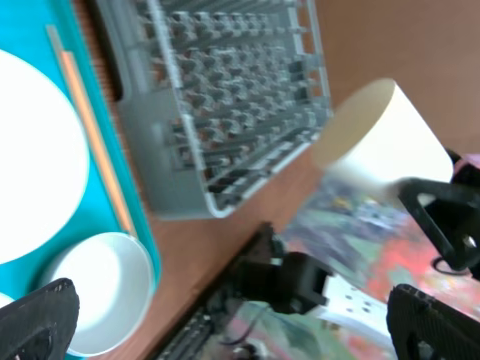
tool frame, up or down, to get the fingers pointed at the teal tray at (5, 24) Move up.
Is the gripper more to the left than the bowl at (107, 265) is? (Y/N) N
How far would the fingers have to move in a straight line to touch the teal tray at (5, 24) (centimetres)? Distance is 35.0 centimetres.
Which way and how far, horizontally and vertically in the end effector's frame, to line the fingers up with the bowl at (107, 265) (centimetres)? The gripper should go 14.8 centimetres left and 18.2 centimetres down.
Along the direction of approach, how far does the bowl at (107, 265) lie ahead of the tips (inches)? Something like 8.8 inches.
